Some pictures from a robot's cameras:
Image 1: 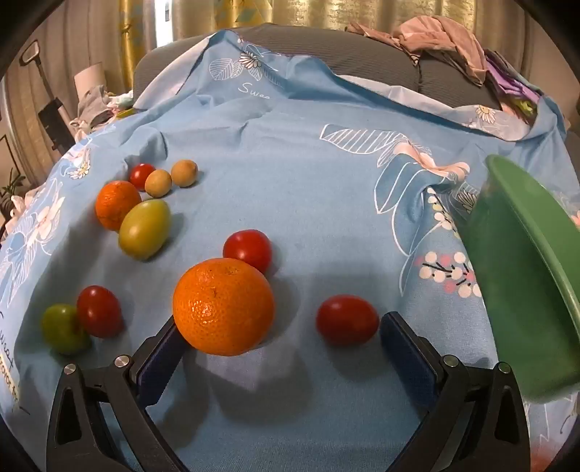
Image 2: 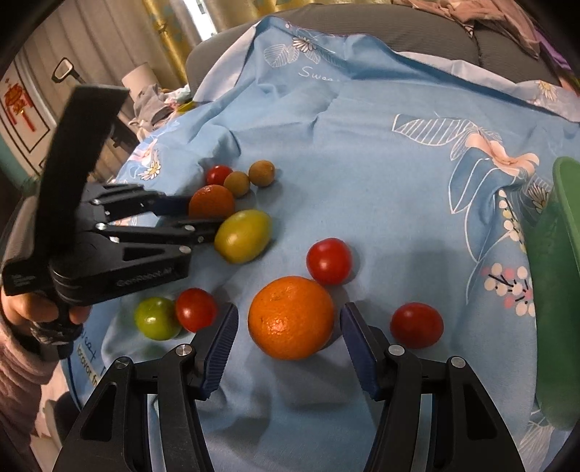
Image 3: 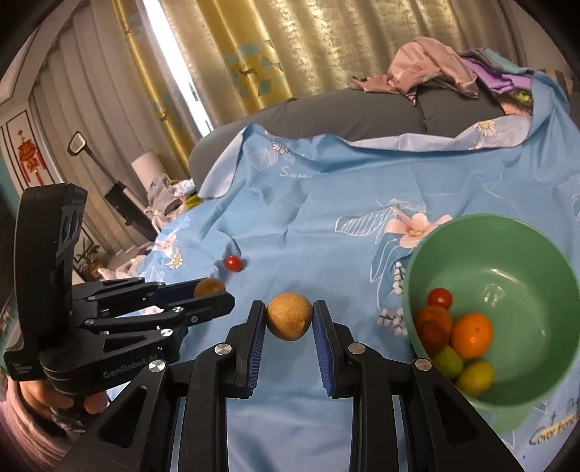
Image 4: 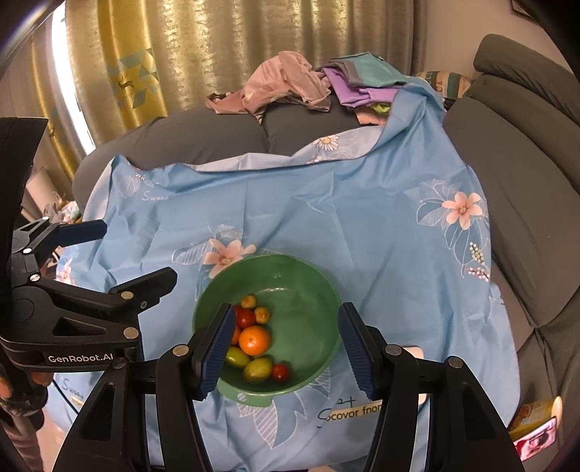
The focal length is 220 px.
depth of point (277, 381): 27.7 centimetres
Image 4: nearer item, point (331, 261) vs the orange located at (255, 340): the orange located at (255, 340)
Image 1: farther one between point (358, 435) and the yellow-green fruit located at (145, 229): the yellow-green fruit located at (145, 229)
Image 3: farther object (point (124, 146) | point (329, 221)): point (124, 146)
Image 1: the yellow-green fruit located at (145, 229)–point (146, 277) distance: 3.2 centimetres
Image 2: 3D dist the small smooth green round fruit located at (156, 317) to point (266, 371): 8.2 centimetres
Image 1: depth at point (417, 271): 11.3 centimetres
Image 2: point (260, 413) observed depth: 9.9 centimetres
